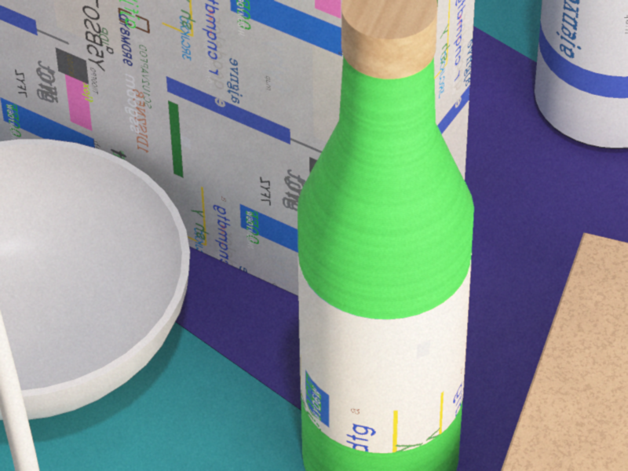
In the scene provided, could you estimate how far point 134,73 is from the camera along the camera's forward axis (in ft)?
3.033

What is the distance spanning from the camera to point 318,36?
0.851 meters

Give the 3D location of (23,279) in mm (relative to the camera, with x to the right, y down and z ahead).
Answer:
(-118, 18, 968)

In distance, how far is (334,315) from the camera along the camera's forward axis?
0.815 metres

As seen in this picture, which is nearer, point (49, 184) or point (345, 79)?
point (345, 79)

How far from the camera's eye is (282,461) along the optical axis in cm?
91.2

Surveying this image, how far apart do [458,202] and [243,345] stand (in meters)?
0.180

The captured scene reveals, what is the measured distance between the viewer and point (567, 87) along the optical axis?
99.9 centimetres

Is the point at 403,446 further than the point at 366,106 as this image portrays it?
Yes

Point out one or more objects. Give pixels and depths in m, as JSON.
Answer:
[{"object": "bottle", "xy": [384, 259], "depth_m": 0.787}]

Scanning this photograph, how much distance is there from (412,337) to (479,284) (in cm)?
15.7

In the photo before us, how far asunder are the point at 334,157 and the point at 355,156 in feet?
0.038

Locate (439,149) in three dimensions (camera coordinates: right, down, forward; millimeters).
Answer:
(41, -28, 781)

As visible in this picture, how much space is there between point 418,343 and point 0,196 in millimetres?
230

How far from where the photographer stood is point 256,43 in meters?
0.872

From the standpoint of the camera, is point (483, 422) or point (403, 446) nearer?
point (403, 446)

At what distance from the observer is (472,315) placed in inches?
37.73

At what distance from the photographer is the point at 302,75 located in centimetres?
87.0
